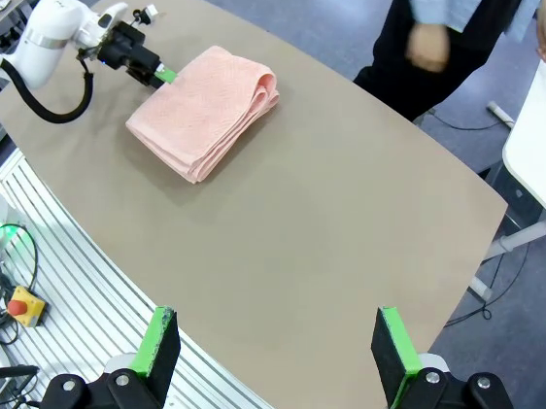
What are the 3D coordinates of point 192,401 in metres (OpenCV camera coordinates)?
(-0.168, 0.413, 0.647)

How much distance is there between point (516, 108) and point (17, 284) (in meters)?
2.42

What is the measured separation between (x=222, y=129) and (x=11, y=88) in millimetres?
675

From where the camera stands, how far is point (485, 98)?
168.0 centimetres

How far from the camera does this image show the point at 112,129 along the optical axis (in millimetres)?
687

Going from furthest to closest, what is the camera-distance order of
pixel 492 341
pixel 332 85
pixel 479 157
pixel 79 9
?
pixel 479 157, pixel 492 341, pixel 332 85, pixel 79 9

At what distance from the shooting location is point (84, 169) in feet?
2.16

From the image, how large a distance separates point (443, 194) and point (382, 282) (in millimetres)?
216

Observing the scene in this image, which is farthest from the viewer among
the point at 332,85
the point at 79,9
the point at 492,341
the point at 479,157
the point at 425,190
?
the point at 479,157

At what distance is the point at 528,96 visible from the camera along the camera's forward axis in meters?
0.74

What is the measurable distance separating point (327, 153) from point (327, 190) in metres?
0.08

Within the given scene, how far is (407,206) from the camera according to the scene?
0.63 metres

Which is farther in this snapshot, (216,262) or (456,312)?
(456,312)

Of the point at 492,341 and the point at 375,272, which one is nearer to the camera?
the point at 375,272

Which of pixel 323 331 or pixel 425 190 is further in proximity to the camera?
pixel 425 190

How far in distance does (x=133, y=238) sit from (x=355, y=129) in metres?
0.47

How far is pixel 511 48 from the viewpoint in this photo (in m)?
1.82

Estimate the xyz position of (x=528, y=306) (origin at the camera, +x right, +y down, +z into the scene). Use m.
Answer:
(1.242, 0.478, 1.333)

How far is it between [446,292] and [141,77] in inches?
28.87

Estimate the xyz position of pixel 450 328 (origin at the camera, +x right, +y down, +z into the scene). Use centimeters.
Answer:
(77.0, 53.0, 132.7)

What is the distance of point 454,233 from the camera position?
60.9 centimetres

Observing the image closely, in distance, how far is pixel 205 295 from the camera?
1.901ft

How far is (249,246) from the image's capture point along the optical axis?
1.988 feet
